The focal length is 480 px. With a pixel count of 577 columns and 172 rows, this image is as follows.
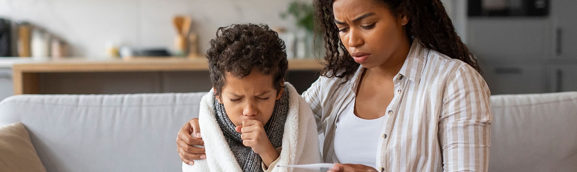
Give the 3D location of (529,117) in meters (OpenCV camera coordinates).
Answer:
(0.87, 0.11, 1.73)

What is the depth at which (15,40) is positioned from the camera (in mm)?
4090

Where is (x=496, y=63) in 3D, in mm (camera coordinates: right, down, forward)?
(1767, -189, 4078)

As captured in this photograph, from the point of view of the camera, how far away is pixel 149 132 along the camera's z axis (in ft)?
5.73

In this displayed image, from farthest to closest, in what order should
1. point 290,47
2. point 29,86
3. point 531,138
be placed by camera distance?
point 290,47
point 29,86
point 531,138

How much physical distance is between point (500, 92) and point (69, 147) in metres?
3.54

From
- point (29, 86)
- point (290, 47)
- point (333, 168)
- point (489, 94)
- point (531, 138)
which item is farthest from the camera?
point (290, 47)

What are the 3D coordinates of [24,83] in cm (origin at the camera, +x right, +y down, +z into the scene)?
(-184, -2, 333)

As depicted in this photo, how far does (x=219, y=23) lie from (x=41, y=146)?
8.89ft

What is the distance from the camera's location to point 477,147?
1152 mm

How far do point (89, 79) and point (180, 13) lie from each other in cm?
104

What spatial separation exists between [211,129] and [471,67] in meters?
0.72

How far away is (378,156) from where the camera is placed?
1.29m

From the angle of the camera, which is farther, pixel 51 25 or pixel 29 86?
pixel 51 25

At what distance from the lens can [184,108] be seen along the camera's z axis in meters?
1.79

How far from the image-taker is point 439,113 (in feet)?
4.02

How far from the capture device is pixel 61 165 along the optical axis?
5.57 feet

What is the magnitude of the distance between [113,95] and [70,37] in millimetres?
2714

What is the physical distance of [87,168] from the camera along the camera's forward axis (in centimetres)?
171

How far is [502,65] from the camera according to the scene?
13.4ft

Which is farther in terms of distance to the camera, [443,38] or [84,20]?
[84,20]

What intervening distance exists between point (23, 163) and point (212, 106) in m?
0.65
